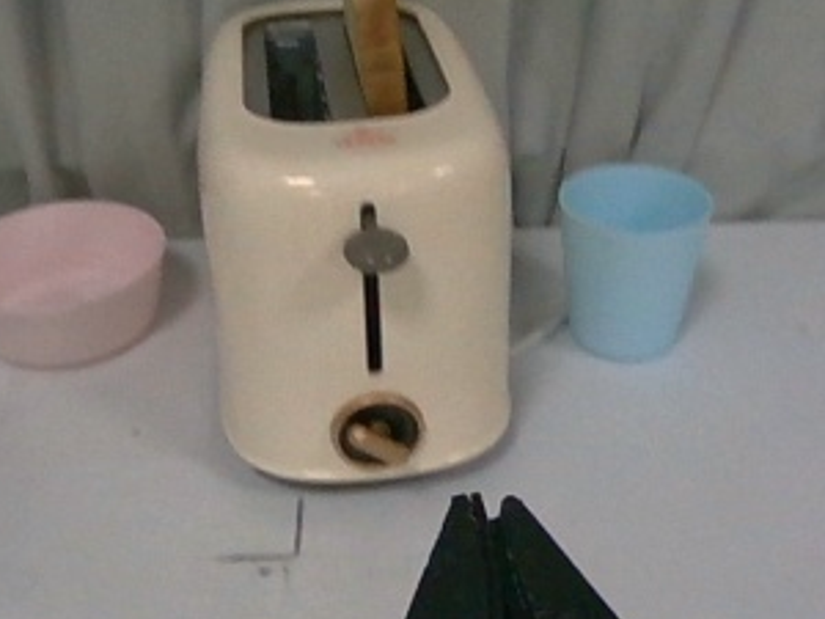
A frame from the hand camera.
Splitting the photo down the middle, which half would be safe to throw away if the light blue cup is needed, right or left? Left.
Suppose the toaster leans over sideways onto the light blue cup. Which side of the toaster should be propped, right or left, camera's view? Right.
